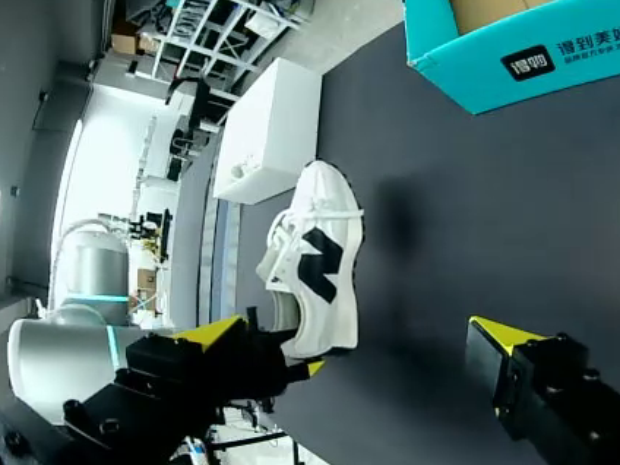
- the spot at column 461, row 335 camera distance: 37.2 centimetres.
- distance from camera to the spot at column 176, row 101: 332.4 centimetres.
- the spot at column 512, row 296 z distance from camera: 31.7 centimetres.
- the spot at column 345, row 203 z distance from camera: 42.1 centimetres.
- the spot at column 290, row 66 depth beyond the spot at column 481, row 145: 33.2 centimetres.
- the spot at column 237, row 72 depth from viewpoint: 425.6 centimetres.
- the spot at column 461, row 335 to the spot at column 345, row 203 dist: 24.7 centimetres.
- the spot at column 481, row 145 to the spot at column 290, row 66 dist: 54.0 centimetres.
